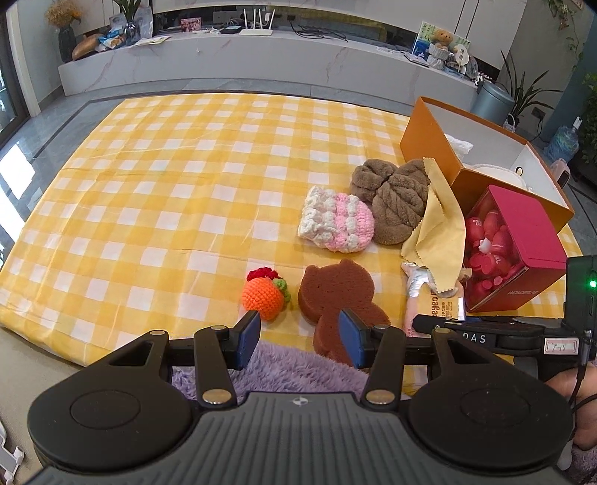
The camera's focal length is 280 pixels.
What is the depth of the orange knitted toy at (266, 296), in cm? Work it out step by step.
Physical size ~ 4.4 cm
Edge pixels: (247, 279), (281, 309)
Apparent size = sqrt((281 - 247)**2 + (309 - 279)**2) = 45 px
Distance = focal length * physical size / apparent size = 280 * 4.4 / 45 = 27.4 cm
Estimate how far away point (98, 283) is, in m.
0.270
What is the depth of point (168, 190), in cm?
36.3
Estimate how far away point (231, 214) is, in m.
0.350
